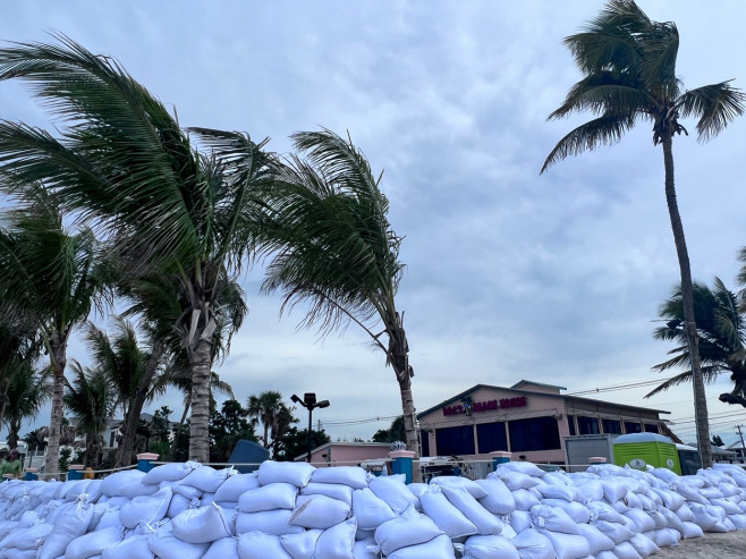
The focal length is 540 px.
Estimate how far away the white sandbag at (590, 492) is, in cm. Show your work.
Endpoints: (577, 490), (603, 490)
True span ≈ 27.9 cm
Apparent span = 603 − 577 = 26 px
Depth = focal length × true span ÷ apparent span = 540 × 27.9 ÷ 26 = 579.5 cm
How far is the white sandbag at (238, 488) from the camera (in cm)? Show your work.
Endpoints: (215, 501), (255, 473)
True span ≈ 36.8 cm
Apparent span = √((255 − 215)² + (501 − 473)²) = 49 px
Depth = focal length × true span ÷ apparent span = 540 × 36.8 ÷ 49 = 405.6 cm
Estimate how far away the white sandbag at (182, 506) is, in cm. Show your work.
Endpoints: (167, 516), (199, 500)
True span ≈ 28.0 cm
Apparent span = √((199 − 167)² + (516 − 500)²) = 36 px
Depth = focal length × true span ÷ apparent span = 540 × 28.0 ÷ 36 = 420.0 cm
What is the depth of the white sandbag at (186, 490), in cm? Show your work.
Endpoints: (170, 486), (202, 494)
True span ≈ 26.6 cm
Apparent span = √((202 − 170)² + (494 − 486)²) = 33 px
Depth = focal length × true span ÷ apparent span = 540 × 26.6 ÷ 33 = 435.3 cm
